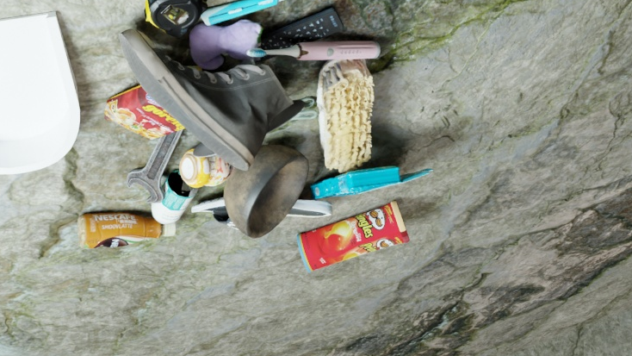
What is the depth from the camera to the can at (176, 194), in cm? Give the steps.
Opposite edges: (182, 178), (155, 220)
Physical size parallel to the image plane ~ 8.3 cm
Apparent size = sqrt((182 - 155)**2 + (220 - 178)**2) = 50 px
Focal length ~ 790 px
Distance from the camera = focal length * physical size / apparent size = 790 * 8.3 / 50 = 131.1 cm
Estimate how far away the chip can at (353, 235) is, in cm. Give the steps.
Opposite edges: (301, 256), (403, 220)
Physical size parallel to the image plane ~ 21.9 cm
Apparent size = sqrt((403 - 301)**2 + (256 - 220)**2) = 108 px
Distance from the camera = focal length * physical size / apparent size = 790 * 21.9 / 108 = 160.2 cm
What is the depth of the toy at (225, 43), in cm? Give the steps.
Opposite edges: (189, 37), (262, 30)
Physical size parallel to the image plane ~ 9.9 cm
Apparent size = sqrt((262 - 189)**2 + (37 - 30)**2) = 73 px
Distance from the camera = focal length * physical size / apparent size = 790 * 9.9 / 73 = 107.1 cm
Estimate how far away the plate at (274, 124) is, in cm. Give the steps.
Opposite edges: (193, 155), (306, 104)
Physical size parallel to the image plane ~ 18.0 cm
Apparent size = sqrt((306 - 193)**2 + (155 - 104)**2) = 124 px
Distance from the camera = focal length * physical size / apparent size = 790 * 18.0 / 124 = 114.7 cm
